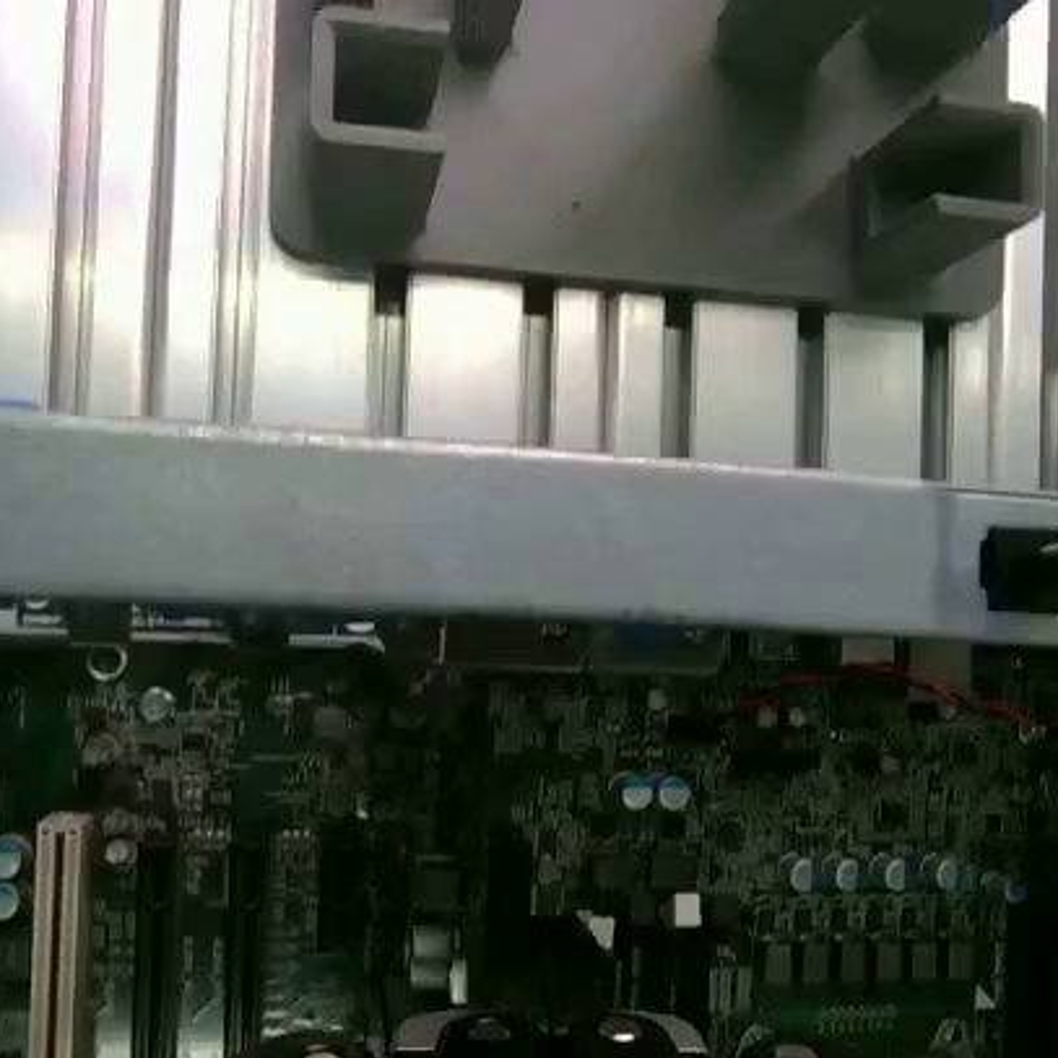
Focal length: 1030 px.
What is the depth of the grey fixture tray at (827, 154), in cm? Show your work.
Physical size: about 19.4 cm
Opposite edges: (271, 158), (1041, 158)
Apparent size = 1041 - 271 = 770 px
Distance from the camera = focal length * physical size / apparent size = 1030 * 19.4 / 770 = 26.0 cm
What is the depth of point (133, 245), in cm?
25.7
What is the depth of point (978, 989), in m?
0.273
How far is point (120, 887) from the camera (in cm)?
23.3
